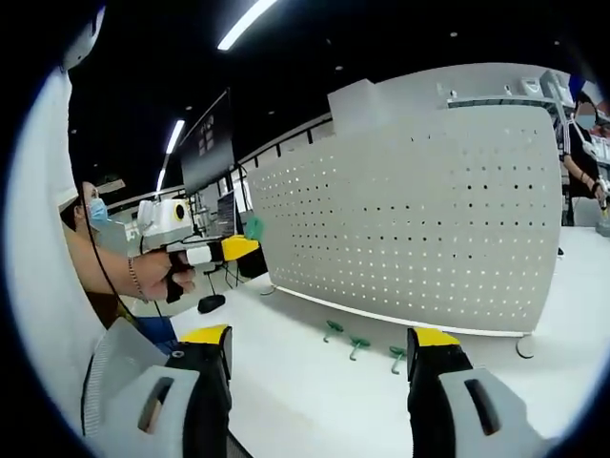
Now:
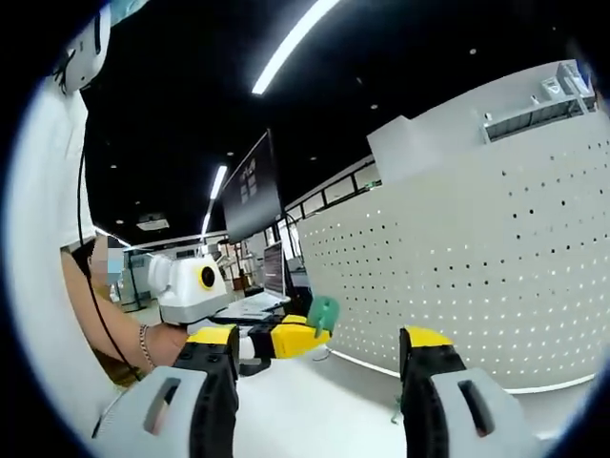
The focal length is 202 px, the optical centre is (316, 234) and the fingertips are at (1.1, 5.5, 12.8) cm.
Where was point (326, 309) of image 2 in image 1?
[255, 226]
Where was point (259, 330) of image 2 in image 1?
[214, 241]
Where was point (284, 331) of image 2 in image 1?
[229, 240]
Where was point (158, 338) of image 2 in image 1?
[145, 262]
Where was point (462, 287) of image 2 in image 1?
[403, 240]
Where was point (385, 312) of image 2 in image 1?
[328, 255]
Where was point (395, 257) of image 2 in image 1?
[339, 206]
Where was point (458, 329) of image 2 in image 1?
[400, 276]
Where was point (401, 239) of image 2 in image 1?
[347, 190]
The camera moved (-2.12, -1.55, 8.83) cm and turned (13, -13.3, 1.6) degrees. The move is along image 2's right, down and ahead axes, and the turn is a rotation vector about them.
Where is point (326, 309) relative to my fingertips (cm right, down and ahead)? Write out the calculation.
Same point in image 1: (255, 226)
Lens distortion: too large to triangulate
Estimated depth: about 16.0 cm
Right of the camera: about 0.9 cm
Down from the camera: about 6.2 cm
From the fingertips = (right, down, depth) - fingertips = (0.9, 6.2, 16.0) - (1.1, 5.5, 12.8) = (-0.2, 0.7, 3.2) cm
Between the fingers? no
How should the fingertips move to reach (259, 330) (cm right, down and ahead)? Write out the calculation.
Same point in image 1: (214, 241)
Lens distortion: too large to triangulate
Estimated depth: about 15.1 cm
Right of the camera: about -4.7 cm
Down from the camera: about 8.0 cm
From the fingertips = (right, down, depth) - fingertips = (-4.7, 8.0, 15.1) - (1.1, 5.5, 12.8) = (-5.8, 2.5, 2.3) cm
Between the fingers? no
